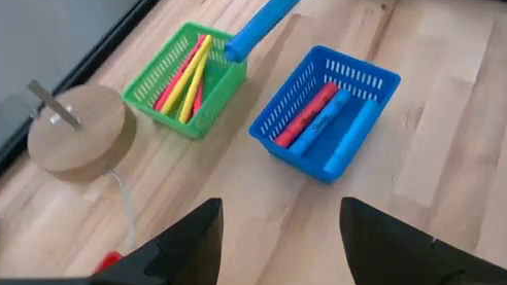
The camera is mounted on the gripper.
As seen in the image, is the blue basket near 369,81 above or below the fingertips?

The blue basket near 369,81 appears above the fingertips in the image.

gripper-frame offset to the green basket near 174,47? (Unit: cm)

The fingertips will meet the green basket near 174,47 after a gripper-frame move of 12.5 cm to the left, 4.1 cm up and 40.5 cm forward.

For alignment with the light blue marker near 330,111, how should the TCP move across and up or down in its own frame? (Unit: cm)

Shift 8.4 cm to the right and 3.3 cm down.

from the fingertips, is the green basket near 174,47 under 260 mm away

no

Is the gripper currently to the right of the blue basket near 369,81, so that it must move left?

no

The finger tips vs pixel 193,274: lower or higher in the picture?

The finger tips are higher in the picture.

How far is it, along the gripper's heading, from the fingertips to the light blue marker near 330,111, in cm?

31.6 cm.

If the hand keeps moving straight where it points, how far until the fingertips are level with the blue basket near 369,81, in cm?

That'd be 32.1 cm.

